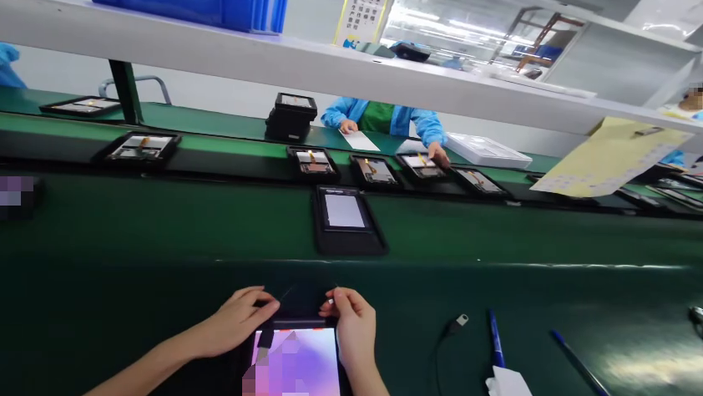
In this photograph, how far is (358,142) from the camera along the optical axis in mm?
1205

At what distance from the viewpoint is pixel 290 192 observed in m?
0.716

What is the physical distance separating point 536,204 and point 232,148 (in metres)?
1.182

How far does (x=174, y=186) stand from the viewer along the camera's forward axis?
25.12 inches

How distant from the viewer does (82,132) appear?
2.372ft

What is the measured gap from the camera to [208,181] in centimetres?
68.7

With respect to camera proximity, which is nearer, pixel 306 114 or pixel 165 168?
pixel 165 168

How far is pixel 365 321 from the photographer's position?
39.8 cm

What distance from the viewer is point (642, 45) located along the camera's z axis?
182.3 centimetres

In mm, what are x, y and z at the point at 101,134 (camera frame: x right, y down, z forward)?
(-765, -256, 740)

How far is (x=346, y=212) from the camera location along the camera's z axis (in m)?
0.696

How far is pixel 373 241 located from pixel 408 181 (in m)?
0.416

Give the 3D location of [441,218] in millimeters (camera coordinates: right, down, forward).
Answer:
(251, 71, 784)

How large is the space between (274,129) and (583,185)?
91.3cm

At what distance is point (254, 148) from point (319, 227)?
54.1 cm

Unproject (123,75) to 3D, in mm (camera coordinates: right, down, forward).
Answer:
(-680, -479, 697)

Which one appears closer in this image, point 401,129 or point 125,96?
point 125,96

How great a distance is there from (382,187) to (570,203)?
0.885 meters

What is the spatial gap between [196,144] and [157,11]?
60.0 cm

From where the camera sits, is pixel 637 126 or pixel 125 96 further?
pixel 125 96

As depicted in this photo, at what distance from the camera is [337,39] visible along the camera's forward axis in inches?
72.56

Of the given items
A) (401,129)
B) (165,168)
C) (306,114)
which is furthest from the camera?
(401,129)

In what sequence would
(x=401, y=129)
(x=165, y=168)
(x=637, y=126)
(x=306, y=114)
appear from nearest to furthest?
(x=637, y=126), (x=165, y=168), (x=306, y=114), (x=401, y=129)
